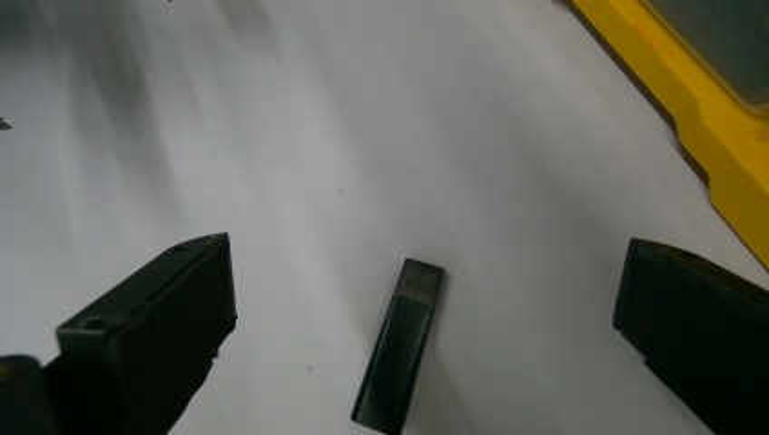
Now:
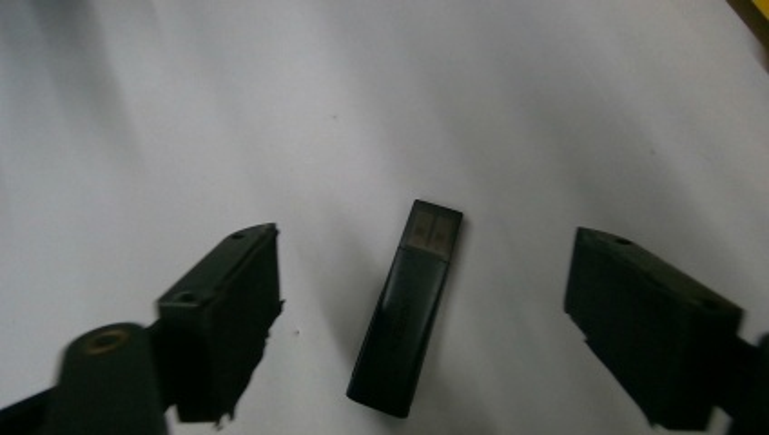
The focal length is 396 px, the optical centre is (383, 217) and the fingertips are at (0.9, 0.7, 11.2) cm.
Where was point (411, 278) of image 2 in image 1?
[402, 321]
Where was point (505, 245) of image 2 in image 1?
[479, 295]
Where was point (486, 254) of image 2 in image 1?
[465, 302]
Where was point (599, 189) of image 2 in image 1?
[556, 249]
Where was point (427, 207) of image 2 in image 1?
[415, 264]
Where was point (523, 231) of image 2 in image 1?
[494, 283]
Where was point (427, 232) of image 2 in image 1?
[415, 284]
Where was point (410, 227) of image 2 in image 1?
[402, 280]
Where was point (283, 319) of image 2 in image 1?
[296, 356]
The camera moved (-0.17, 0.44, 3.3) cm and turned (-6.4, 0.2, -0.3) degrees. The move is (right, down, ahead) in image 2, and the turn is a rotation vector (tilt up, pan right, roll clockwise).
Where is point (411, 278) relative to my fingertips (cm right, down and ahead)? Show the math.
Same point in image 1: (402, 321)
Lens distortion: small
Corrected for the turn = (402, 321) rotated by (6.4, -0.2, 0.3) degrees = (400, 275)
Disparity in x = 400 - 411 = -11 px
Pixels from centre = 400 - 383 = 17 px
Depth = (focal length × move right - pixels from centre × move ahead) / disparity = (396 × (-0.17) - 17 × 3.3) / (-11) = (-67.32 - 56.1) / (-11) = -123.42 / (-11) = 11.2 cm
Right of the camera = (x - centre x) × depth / focal length = (411 - 383) × 11.2 / 396 = 0.8 cm
Down from the camera = (y - centre y) × depth / focal length = (278 - 217) × 11.2 / 396 = 1.7 cm
Offset = (right, down, depth) - fingertips = (0.8, 1.7, 11.2) - (0.9, 0.7, 11.2) = (-0.1, 1.0, 0.0) cm
Between the fingers? maybe
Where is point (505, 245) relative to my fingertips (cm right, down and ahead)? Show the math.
Same point in image 1: (479, 295)
Lens distortion: small
Corrected for the turn = (479, 295) rotated by (6.4, -0.2, 0.3) degrees = (476, 250)
Disparity in x = 476 - 505 = -29 px
Pixels from centre = 476 - 383 = 93 px
Depth = (focal length × move right - pixels from centre × move ahead) / disparity = (396 × (-0.17) - 93 × 3.3) / (-29) = (-67.32 - 306.9) / (-29) = -374.22 / (-29) = 12.9 cm
Right of the camera = (x - centre x) × depth / focal length = (505 - 383) × 12.9 / 396 = 4.0 cm
Down from the camera = (y - centre y) × depth / focal length = (245 - 217) × 12.9 / 396 = 0.9 cm
Offset = (right, down, depth) - fingertips = (4.0, 0.9, 12.9) - (0.9, 0.7, 11.2) = (3.1, 0.2, 1.7) cm
Between the fingers? maybe
